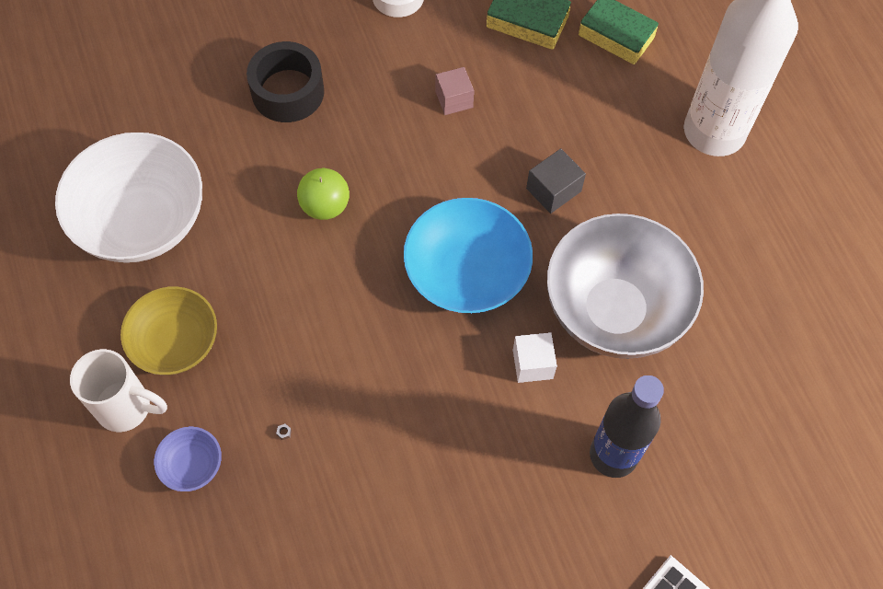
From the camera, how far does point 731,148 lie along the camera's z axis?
1501 mm

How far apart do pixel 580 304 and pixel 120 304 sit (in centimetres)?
59.3

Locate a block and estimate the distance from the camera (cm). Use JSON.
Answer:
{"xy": [556, 180], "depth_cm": 143.9}

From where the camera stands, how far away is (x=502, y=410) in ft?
4.447

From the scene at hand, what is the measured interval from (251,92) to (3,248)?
0.389m

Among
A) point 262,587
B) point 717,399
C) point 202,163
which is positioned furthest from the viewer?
point 202,163

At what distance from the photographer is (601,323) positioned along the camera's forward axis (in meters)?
1.402

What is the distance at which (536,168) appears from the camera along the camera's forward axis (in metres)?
1.446

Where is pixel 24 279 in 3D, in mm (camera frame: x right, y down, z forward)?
(-542, -20, 1423)

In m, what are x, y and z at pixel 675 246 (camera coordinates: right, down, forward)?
(0.296, -0.061, 1.387)

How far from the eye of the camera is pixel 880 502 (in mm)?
1312

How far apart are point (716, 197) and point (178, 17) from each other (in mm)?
812

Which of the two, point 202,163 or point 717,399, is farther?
point 202,163

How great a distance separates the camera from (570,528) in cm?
129.5

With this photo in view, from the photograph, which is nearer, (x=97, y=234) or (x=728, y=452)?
(x=728, y=452)

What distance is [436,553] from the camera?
128.1 centimetres

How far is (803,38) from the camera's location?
1.600 m

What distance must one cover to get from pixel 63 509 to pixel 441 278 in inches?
21.30
